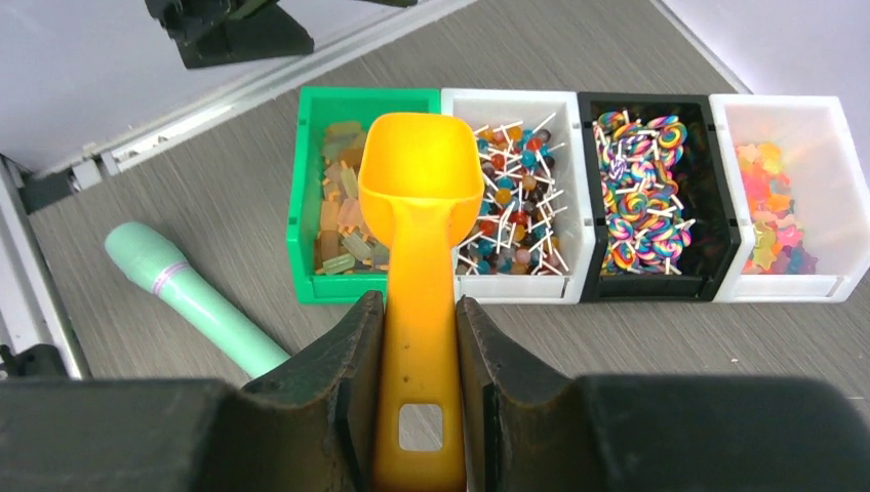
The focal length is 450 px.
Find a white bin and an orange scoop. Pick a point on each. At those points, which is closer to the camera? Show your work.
White bin: at (798, 123), depth ≈ 40.9 cm
Orange scoop: at (421, 178), depth ≈ 17.1 cm
Depths: 17.1 < 40.9
Closer: orange scoop
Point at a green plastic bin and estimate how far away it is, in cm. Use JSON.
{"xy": [330, 105], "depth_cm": 38.5}
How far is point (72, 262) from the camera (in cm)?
40.4
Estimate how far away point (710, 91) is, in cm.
48.7
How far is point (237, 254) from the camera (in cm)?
41.2
